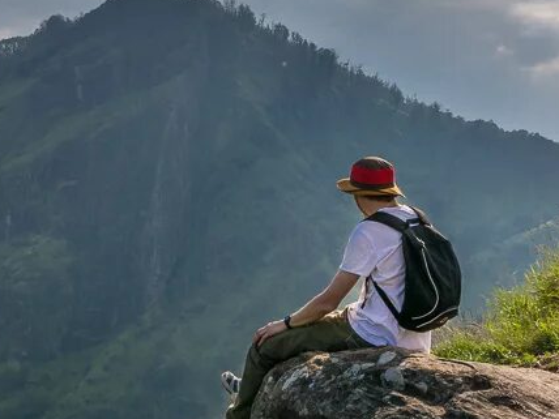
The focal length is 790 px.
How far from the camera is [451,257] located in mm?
7098

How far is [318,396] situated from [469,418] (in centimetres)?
125

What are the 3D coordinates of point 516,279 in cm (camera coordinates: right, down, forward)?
(367, 112, 1332)

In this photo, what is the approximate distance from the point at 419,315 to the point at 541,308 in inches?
201

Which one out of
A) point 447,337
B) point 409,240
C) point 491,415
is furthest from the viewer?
point 447,337

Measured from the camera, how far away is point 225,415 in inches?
320

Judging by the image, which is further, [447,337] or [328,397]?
[447,337]

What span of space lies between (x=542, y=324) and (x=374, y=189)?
168 inches

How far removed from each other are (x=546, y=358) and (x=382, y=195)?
364cm

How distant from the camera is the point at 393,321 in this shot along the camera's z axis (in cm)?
697

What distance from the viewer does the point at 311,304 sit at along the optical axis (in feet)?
22.9

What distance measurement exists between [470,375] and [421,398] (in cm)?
40

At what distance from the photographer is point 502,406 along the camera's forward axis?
5.33 m

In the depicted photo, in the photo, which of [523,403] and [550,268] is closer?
[523,403]

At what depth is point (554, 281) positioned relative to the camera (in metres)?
12.1

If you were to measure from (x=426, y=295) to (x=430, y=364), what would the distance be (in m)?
1.00

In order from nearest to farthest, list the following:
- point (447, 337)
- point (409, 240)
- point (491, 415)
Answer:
point (491, 415), point (409, 240), point (447, 337)

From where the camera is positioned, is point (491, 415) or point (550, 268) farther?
point (550, 268)

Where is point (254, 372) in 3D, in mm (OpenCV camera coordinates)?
(-266, 1542, 7544)

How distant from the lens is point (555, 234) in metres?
13.7

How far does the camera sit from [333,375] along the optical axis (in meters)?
6.21

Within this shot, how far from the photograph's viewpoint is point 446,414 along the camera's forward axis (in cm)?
532

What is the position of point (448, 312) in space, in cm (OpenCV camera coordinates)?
(138, 87, 699)
